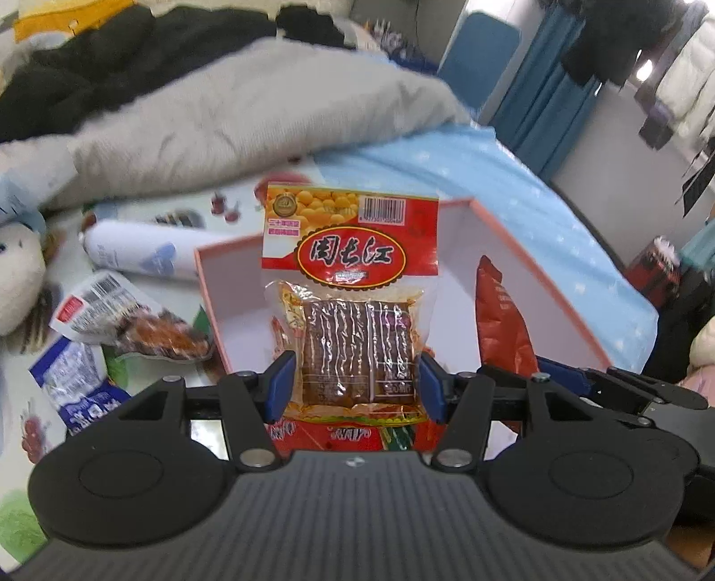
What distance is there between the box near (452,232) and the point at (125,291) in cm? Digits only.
41.8
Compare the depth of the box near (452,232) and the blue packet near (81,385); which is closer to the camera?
blue packet
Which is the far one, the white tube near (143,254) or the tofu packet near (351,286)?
white tube
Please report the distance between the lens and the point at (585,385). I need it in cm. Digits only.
16.9
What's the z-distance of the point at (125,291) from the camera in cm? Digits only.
32.1
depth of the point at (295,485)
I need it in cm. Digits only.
5.2
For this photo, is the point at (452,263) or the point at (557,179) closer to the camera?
point at (452,263)
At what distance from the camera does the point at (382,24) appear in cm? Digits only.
159.4
